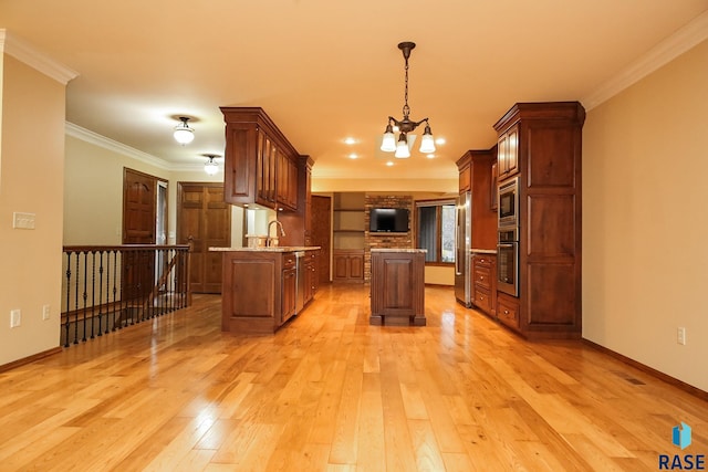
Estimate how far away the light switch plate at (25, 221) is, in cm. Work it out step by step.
Edge pixels: (12, 220), (35, 220)
Actual size ≈ 18.3 cm
Apparent size = 35 - 12 = 23 px
Focal length ≈ 420 px
Depth = focal length × actual size / apparent size = 420 × 18.3 / 23 = 334.2 cm
